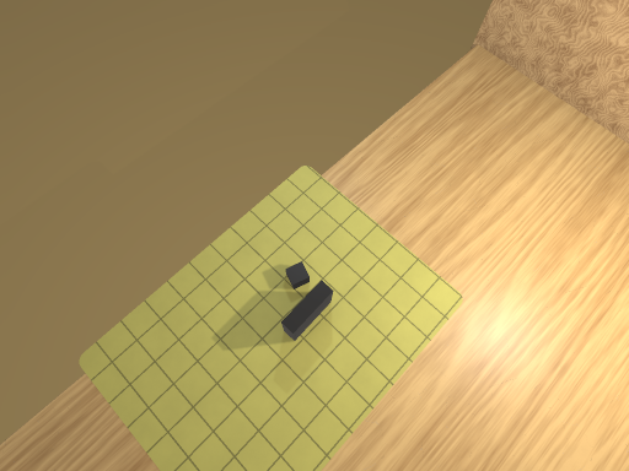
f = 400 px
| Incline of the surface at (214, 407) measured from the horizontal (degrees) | 0° |
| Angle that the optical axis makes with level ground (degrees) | 67° |
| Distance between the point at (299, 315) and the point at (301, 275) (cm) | 9cm |
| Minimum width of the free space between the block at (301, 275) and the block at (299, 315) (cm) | 3cm |
